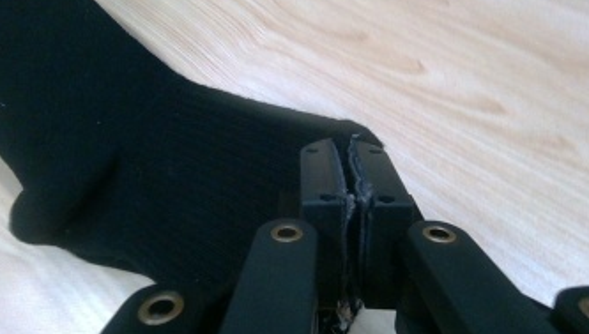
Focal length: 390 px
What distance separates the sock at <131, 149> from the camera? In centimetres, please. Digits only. 19.7
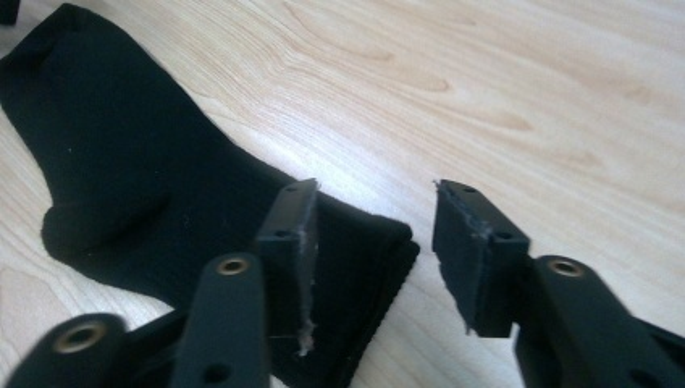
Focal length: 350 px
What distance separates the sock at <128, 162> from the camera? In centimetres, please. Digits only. 17.8
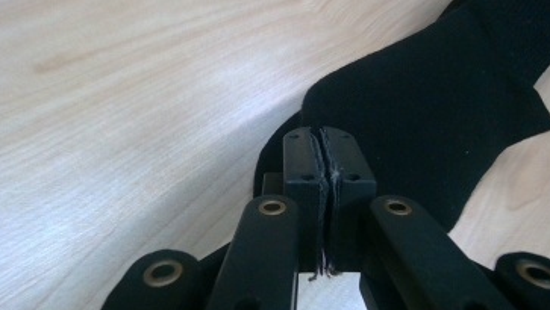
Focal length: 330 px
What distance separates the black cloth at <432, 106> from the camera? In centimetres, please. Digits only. 19.6
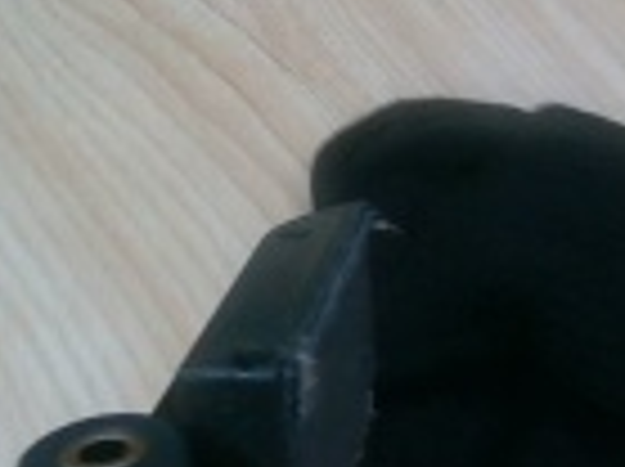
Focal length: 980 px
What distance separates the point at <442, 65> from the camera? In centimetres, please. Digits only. 24.6
